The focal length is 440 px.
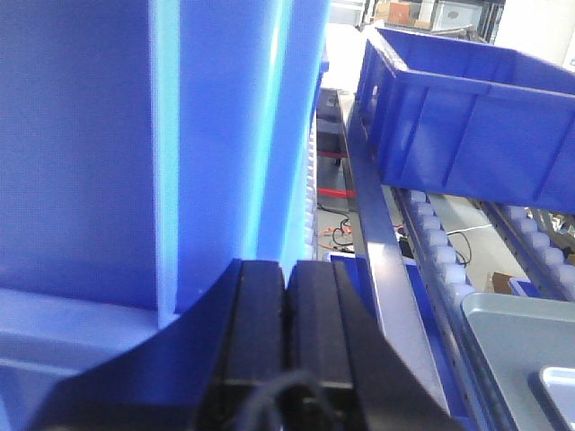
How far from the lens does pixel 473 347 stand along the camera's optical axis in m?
0.396

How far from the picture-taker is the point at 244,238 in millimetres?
173

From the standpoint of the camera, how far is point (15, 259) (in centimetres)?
18.6

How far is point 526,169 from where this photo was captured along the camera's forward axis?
24.48 inches

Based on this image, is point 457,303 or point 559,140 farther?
point 559,140

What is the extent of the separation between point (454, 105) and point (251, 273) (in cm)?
54.2

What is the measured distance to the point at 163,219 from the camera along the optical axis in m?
0.155

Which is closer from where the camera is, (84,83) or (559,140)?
(84,83)

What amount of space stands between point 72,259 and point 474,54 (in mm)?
999

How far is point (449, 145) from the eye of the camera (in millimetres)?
609

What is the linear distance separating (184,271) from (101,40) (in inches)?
3.55

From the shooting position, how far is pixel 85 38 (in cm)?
13.8

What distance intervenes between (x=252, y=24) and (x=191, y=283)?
0.105m

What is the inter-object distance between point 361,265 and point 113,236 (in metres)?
0.350

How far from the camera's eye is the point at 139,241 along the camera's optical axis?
7.06 inches

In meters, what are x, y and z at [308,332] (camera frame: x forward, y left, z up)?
(0.086, -0.006, -0.026)

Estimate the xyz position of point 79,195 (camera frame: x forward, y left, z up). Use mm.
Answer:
(171, 75, 0)

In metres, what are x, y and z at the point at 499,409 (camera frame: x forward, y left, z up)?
(0.337, -0.169, -0.161)

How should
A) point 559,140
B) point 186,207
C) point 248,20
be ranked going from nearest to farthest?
point 248,20 → point 186,207 → point 559,140

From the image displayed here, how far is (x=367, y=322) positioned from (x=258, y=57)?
0.083m

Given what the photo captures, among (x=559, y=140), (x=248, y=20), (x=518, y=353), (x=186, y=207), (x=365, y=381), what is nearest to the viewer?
(x=365, y=381)

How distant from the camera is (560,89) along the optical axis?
30.05 inches
